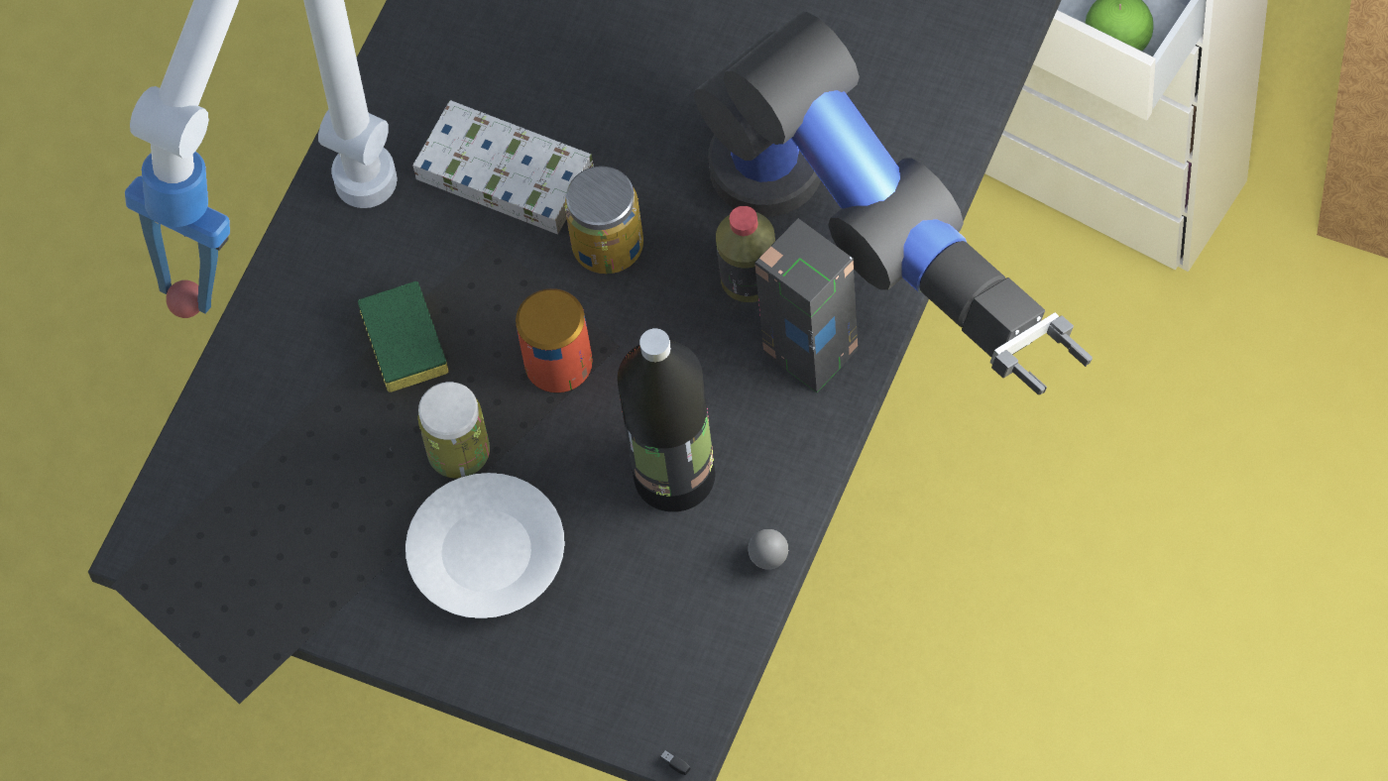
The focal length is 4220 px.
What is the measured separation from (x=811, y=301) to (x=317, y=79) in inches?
61.54

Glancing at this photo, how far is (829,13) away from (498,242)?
468 mm

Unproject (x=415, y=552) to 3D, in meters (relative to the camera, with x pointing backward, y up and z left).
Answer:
(-4.496, -0.173, 0.296)

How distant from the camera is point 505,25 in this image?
480.7 centimetres

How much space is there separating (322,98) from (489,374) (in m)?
1.25

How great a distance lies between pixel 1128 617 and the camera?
534.1 centimetres

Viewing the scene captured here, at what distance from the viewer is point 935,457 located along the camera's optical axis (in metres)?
5.46

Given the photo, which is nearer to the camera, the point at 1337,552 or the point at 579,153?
the point at 579,153

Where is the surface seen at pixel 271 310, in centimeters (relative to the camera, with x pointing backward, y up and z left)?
(-465.8, 8.8, 46.7)

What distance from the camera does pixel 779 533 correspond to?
4461 millimetres

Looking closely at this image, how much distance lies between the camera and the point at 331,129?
4.61 m

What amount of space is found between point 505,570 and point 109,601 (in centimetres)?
109.7

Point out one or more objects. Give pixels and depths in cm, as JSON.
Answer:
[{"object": "bottle", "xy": [742, 251], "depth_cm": 453.8}, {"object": "plate", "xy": [485, 545], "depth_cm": 450.8}]

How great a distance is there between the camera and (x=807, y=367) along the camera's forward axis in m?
4.53

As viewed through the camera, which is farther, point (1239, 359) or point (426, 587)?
point (1239, 359)

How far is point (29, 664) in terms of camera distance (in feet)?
17.73

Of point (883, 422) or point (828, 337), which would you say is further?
point (883, 422)

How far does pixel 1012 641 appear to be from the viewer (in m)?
5.34
